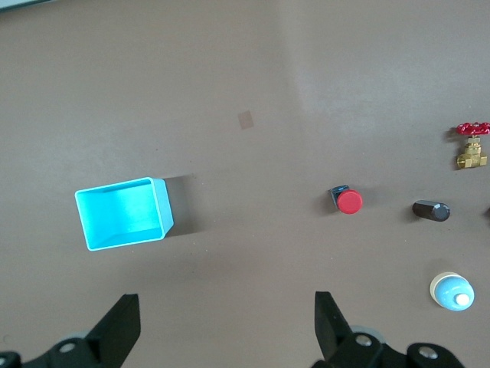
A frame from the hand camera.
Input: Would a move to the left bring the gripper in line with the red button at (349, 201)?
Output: No
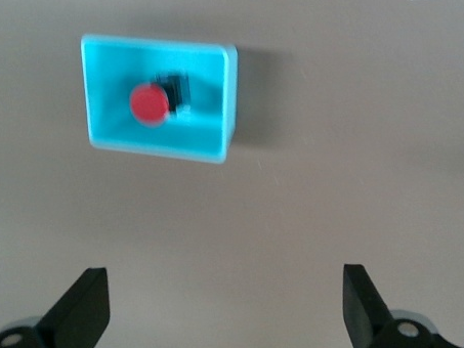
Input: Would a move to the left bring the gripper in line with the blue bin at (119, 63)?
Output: Yes
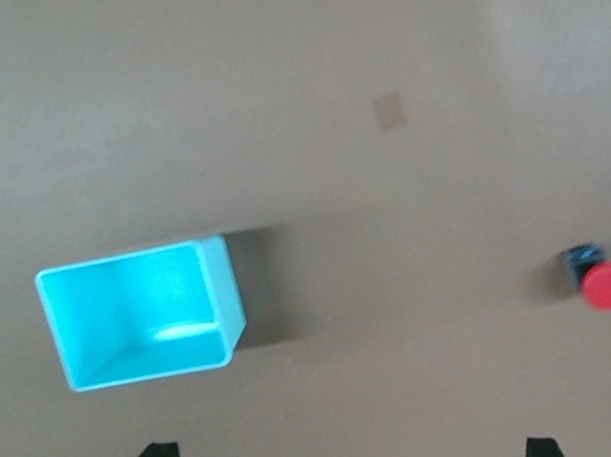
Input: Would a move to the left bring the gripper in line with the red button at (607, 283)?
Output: No
